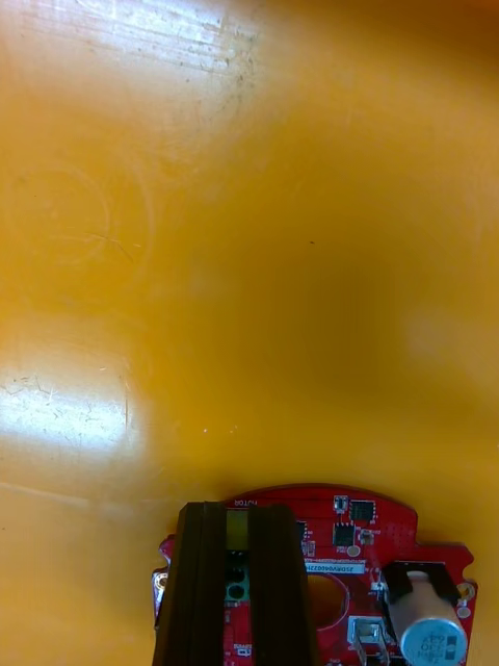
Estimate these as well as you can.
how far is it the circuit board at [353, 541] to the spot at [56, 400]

86mm

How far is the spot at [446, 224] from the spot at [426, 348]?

28mm

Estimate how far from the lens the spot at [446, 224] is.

82mm

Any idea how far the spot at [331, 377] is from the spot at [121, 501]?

68mm

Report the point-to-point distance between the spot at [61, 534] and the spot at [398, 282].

116mm

